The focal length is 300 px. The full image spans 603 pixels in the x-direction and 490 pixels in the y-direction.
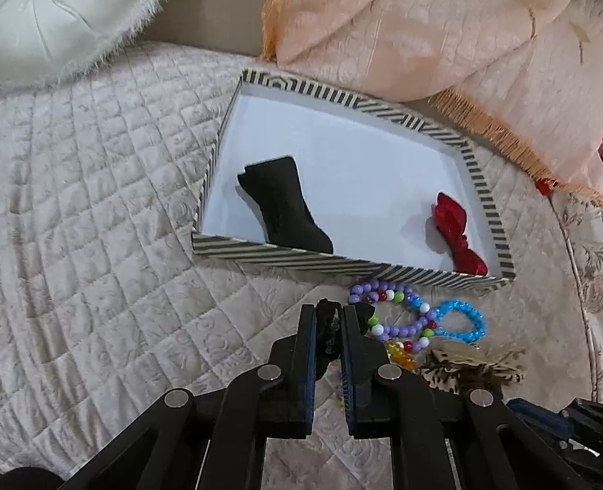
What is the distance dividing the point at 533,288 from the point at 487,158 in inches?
10.52

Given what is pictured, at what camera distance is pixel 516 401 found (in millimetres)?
153

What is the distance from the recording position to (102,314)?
0.19m

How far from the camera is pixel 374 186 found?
0.34 meters

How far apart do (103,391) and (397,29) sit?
56.4cm

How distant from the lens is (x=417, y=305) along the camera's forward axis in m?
0.27

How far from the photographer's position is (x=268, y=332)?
0.753 feet

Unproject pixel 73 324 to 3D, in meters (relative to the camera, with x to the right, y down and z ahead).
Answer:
(-0.182, 0.062, 0.181)

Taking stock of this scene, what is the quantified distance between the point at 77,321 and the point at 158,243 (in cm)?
9.9

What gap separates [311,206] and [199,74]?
10.74 inches

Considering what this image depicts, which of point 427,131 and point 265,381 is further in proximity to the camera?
point 427,131

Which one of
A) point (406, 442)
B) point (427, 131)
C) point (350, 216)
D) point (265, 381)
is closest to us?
point (406, 442)

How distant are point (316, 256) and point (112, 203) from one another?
0.647ft

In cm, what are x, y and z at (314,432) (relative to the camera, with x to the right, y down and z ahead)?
(0.7, 14.3, 19.7)

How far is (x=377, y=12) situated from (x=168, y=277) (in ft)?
1.51

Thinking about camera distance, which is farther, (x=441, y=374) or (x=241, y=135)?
(x=241, y=135)

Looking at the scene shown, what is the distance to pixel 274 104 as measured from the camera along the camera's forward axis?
0.36 metres

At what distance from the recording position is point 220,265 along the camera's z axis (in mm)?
247

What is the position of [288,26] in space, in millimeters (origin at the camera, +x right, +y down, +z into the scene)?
(-27, -336, 374)

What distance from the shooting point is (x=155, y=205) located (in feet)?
0.84

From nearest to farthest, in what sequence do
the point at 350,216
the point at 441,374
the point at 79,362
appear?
the point at 79,362 < the point at 441,374 < the point at 350,216

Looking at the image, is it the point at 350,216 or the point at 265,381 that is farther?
the point at 350,216

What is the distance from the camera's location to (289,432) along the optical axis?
2.69 inches
